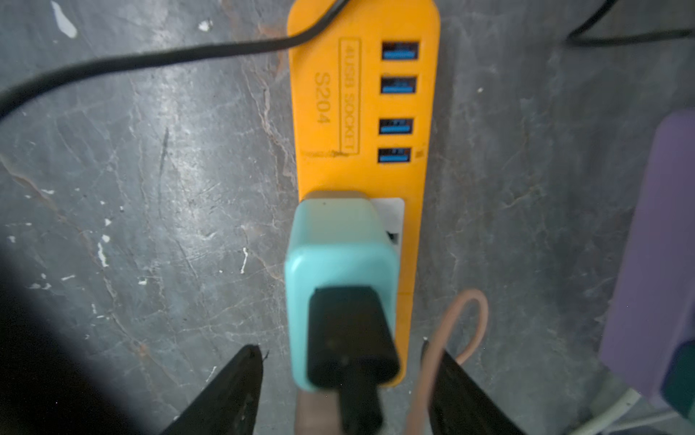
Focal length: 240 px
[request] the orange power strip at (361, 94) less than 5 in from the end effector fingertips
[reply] Yes
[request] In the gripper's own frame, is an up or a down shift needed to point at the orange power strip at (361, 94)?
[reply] The gripper should go up.
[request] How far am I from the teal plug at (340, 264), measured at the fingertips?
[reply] My estimate: 5.9 cm.
